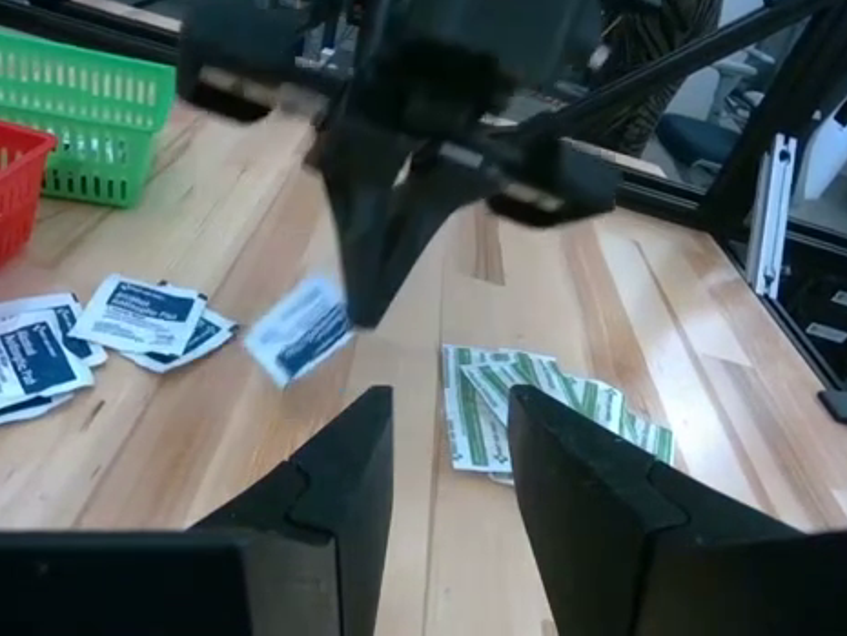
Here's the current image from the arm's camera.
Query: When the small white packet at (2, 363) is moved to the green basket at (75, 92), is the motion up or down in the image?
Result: up
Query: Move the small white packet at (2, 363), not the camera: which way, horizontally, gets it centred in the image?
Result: right
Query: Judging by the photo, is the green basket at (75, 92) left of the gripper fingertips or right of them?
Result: left
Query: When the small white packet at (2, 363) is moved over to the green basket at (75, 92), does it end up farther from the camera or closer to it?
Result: farther
